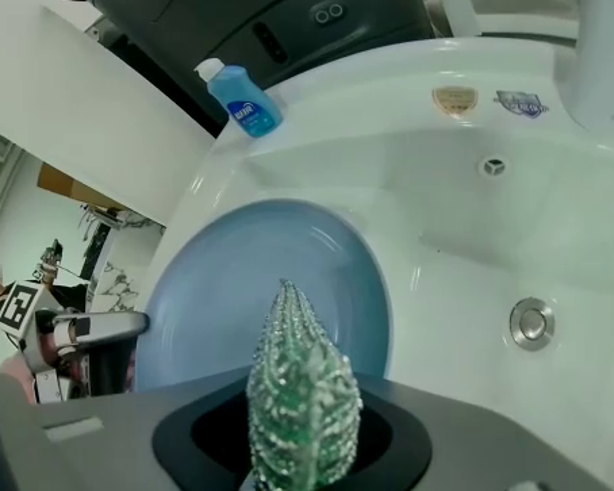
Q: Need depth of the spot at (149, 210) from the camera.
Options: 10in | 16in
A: 16in
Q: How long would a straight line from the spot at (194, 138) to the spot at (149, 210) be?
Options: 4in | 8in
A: 8in
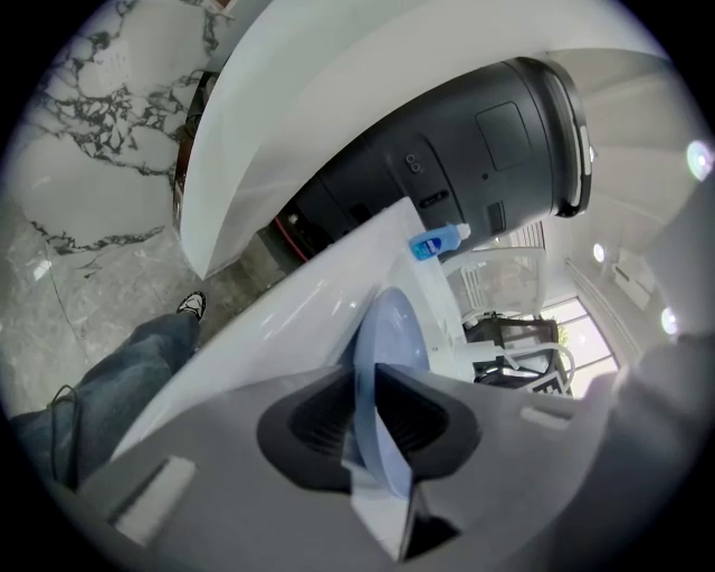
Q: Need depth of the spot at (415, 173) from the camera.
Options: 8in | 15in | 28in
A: 15in
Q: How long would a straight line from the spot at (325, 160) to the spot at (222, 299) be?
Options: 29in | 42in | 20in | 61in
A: 29in
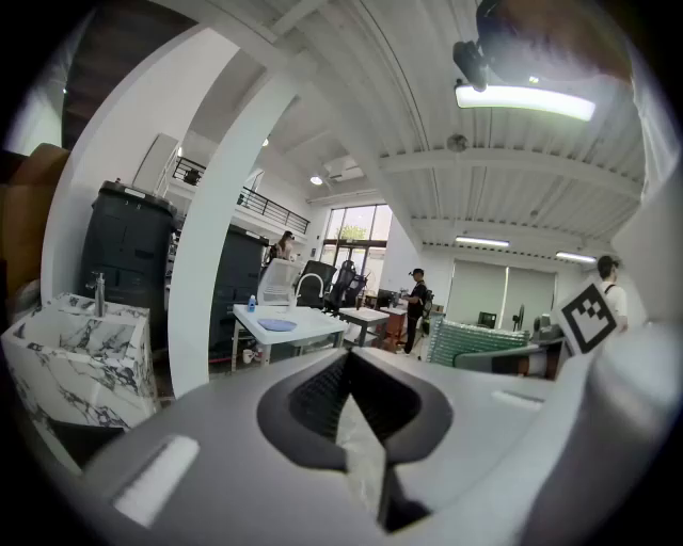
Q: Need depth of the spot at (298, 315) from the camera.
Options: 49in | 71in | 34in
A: 49in
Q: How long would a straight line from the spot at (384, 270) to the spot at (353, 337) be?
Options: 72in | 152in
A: 152in
